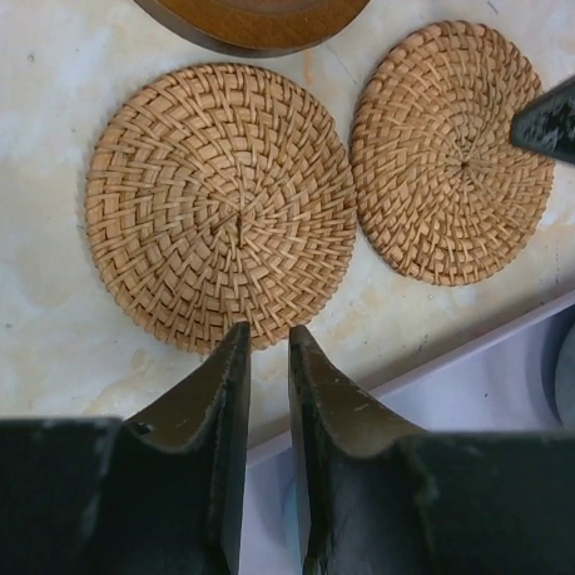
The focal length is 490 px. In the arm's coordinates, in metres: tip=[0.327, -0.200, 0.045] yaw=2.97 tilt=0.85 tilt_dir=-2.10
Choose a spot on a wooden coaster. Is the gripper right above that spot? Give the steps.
Wooden coaster: pixel (237, 14)
Spot straight below the gripper: (244, 323)
Offset right in the picture ≈ -0.004 m
Offset up in the picture ≈ 0.101 m
Picture right, in the arm's axes = (cos(yaw), sin(yaw)) = (cos(2.97), sin(2.97)) = (-0.985, 0.171)
Picture up, in the arm's axes = (-sin(yaw), cos(yaw)) = (-0.171, -0.985)
Move = offset right × picture right + offset up × picture up = -0.004 × (-0.985, 0.171) + 0.101 × (-0.171, -0.985) = (-0.013, -0.100) m
New position = tip + move = (0.327, -0.200) + (-0.013, -0.100) = (0.314, -0.300) m
Length of the move = √((-0.013)² + (-0.100)²) = 0.101 m
Lined up (within 0.02 m)? 0.101 ≥ 0.02, so no
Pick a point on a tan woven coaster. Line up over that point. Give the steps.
Tan woven coaster: pixel (451, 198)
Spot straight below the gripper: (244, 323)
Offset right in the picture ≈ 0.091 m
Offset up in the picture ≈ 0.045 m
Picture right, in the arm's axes = (cos(yaw), sin(yaw)) = (cos(2.97), sin(2.97)) = (-0.985, 0.171)
Picture up, in the arm's axes = (-sin(yaw), cos(yaw)) = (-0.171, -0.985)
Move = offset right × picture right + offset up × picture up = 0.091 × (-0.985, 0.171) + 0.045 × (-0.171, -0.985) = (-0.097, -0.029) m
New position = tip + move = (0.327, -0.200) + (-0.097, -0.029) = (0.230, -0.229) m
Length of the move = √((-0.097)² + (-0.029)²) = 0.101 m
Lined up already (within 0.02 m)? 0.101 ≥ 0.02, so no
